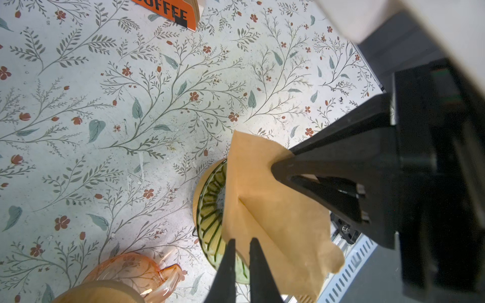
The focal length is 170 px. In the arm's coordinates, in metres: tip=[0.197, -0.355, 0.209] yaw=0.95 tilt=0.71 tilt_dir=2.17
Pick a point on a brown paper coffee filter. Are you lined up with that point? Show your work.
Brown paper coffee filter: pixel (268, 211)
Going straight down, the gripper lands at: (206, 209)
Offset right in the picture ≈ 0.032 m
Offset up in the picture ≈ 0.014 m
Picture right, in the arm's axes = (cos(yaw), sin(yaw)) = (cos(0.95), sin(0.95)) = (0.582, 0.813)
Picture up, in the arm's axes = (-sin(yaw), cos(yaw)) = (-0.813, 0.582)
Move = offset right × picture right + offset up × picture up = 0.032 × (0.582, 0.813) + 0.014 × (-0.813, 0.582) = (0.007, 0.034) m
Target = tip + move = (0.197, -0.355) + (0.007, 0.034) = (0.204, -0.321) m
Distance to move = √(0.007² + 0.034²) = 0.035 m
Lined up (within 0.02 m)? 0.035 ≥ 0.02, so no
